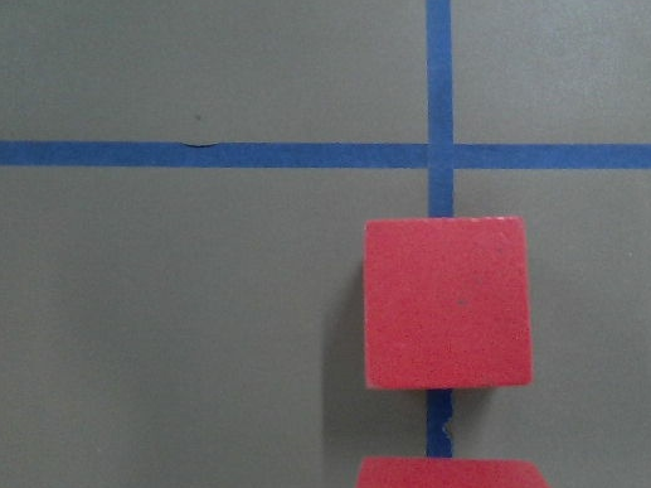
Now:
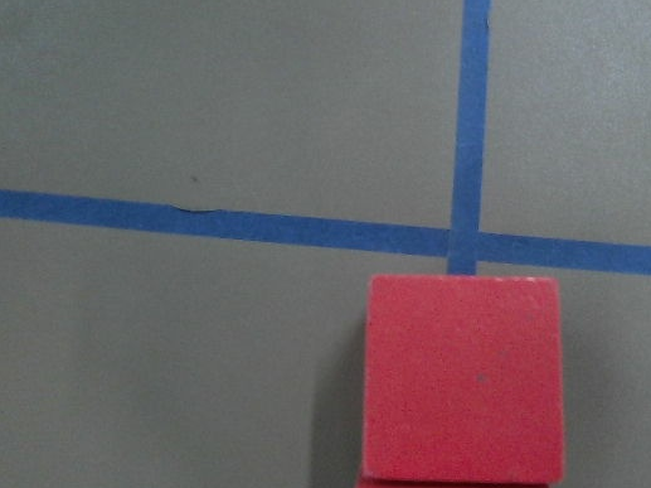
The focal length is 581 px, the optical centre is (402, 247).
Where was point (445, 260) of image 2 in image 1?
[425, 170]
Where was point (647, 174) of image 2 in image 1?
[596, 82]
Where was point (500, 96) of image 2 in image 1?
[463, 23]
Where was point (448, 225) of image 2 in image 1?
[426, 140]
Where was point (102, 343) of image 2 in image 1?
[131, 268]
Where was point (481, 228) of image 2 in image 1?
[455, 141]
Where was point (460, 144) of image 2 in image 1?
[431, 68]
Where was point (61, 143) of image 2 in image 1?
[73, 95]
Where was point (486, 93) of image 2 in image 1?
[450, 21]
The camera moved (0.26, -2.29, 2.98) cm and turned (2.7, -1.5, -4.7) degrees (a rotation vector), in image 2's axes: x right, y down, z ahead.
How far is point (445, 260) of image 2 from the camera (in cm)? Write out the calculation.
Match in image 1: (425, 170)
Lens distortion: small
Without the rotation = (425, 170) rotated by (-2.7, 1.5, 4.7) degrees = (445, 200)
Disparity in y = 200 − 260 = -60 px
Pixels from centre = 200 − 247 = -47 px
Depth = (focal length × move down − pixels from centre × move ahead) ÷ disparity = (581 × (-2.29) − (-47) × 2.98) ÷ (-60) = (-1330.49 − (-140.06)) ÷ (-60) = -1190.43 ÷ (-60) = 19.8 cm
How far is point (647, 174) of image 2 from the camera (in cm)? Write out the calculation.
Match in image 1: (596, 82)
Lens distortion: small
Without the rotation = (596, 82) rotated by (-2.7, 1.5, 4.7) degrees = (622, 127)
Disparity in y = 127 − 174 = -47 px
Pixels from centre = 127 − 247 = -120 px
Depth = (focal length × move down − pixels from centre × move ahead) ÷ disparity = (581 × (-2.29) − (-120) × 2.98) ÷ (-47) = (-1330.49 − (-357.6)) ÷ (-47) = -972.89 ÷ (-47) = 20.7 cm
